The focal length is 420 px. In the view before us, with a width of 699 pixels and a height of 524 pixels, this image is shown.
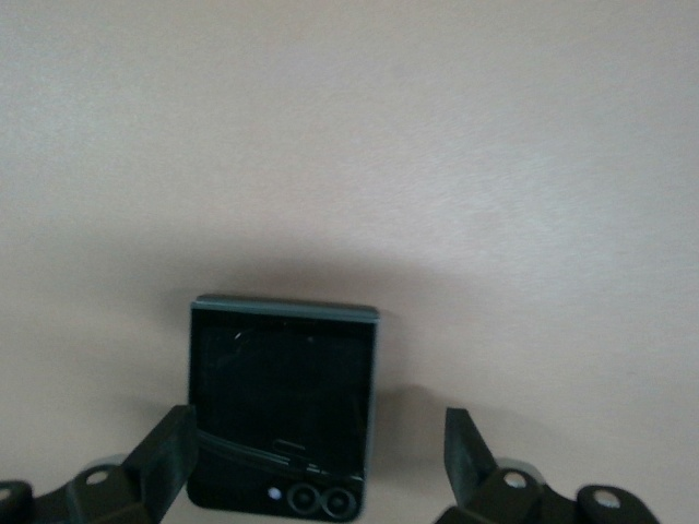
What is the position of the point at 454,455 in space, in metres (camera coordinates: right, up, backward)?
(0.032, -0.061, -0.133)

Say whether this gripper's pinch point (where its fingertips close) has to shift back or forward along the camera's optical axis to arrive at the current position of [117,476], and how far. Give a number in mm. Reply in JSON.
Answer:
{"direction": "back", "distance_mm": 57}

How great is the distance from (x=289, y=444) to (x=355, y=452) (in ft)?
0.08

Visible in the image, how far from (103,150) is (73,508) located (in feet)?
0.45

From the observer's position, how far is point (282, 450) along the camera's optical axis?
0.15 m

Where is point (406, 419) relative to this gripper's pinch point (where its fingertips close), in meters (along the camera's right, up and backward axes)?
(0.033, -0.004, -0.008)

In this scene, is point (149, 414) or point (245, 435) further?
point (149, 414)

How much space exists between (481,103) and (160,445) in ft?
0.54

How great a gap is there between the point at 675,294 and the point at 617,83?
0.09 meters

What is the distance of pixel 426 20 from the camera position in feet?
0.54

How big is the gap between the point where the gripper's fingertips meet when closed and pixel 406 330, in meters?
0.05

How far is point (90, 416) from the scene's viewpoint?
0.591 feet

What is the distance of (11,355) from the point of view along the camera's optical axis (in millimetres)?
181

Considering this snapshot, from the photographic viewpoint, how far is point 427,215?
168 mm

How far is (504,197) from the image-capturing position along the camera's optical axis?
166mm

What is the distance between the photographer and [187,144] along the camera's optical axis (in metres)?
0.17

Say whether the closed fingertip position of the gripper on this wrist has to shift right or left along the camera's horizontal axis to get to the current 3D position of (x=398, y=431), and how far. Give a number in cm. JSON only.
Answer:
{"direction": "right", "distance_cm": 3.0}

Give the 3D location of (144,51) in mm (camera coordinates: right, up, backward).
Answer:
(-86, 87, -173)

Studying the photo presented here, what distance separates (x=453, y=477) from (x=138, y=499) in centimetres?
9.2

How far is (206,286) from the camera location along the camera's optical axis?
17.5 cm

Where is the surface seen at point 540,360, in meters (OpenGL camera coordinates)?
(0.075, -0.039, -0.168)

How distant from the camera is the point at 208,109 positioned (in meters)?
0.17

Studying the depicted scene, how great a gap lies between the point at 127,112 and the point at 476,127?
0.469 ft
